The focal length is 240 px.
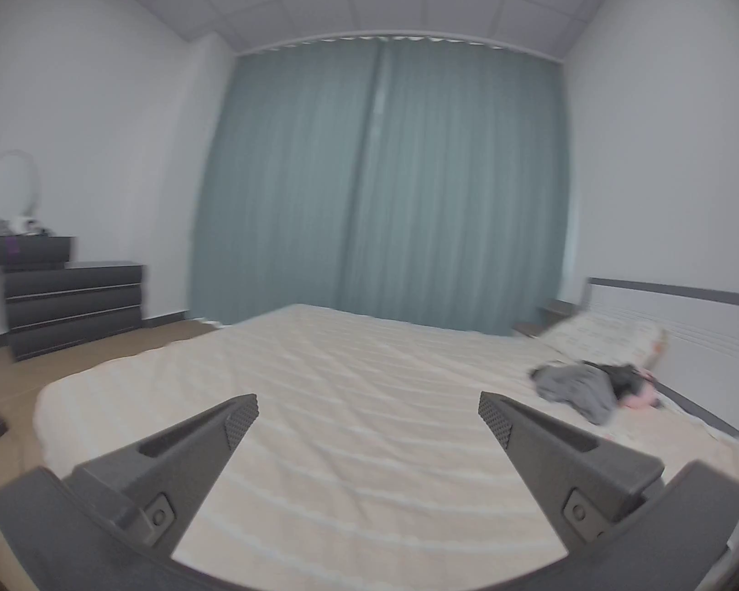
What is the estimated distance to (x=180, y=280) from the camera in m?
1.893

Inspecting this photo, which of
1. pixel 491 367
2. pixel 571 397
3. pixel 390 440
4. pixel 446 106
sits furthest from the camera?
pixel 446 106

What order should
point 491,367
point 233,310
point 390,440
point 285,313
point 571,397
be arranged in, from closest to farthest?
point 390,440 < point 571,397 < point 491,367 < point 285,313 < point 233,310

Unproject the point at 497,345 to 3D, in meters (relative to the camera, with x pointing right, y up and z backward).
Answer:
(0.695, -0.278, -1.193)

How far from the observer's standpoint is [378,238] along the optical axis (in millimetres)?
1726

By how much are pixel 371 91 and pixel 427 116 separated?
0.519 meters

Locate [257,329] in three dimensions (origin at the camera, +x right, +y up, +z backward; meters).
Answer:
(-0.501, -0.158, -0.998)

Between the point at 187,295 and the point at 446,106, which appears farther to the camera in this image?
the point at 187,295

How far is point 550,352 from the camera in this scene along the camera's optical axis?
3.555 feet

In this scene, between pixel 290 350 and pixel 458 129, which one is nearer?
pixel 290 350

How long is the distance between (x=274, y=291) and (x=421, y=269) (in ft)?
3.842

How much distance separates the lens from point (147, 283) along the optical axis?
61.13 inches

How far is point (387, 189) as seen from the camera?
5.478 ft

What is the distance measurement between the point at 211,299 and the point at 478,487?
2.338 metres

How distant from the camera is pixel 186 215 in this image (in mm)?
1807

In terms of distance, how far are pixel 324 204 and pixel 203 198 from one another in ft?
4.116

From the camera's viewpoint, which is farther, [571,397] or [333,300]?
[333,300]

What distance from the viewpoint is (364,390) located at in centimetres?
65.6

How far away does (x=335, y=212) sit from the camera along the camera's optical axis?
171.5 cm

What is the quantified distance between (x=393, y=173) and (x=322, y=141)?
0.633 m

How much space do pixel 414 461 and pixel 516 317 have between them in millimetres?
1729

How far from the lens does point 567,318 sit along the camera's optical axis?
1.336m

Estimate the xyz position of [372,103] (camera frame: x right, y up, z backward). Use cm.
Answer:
(3.0, 154.0, -155.5)
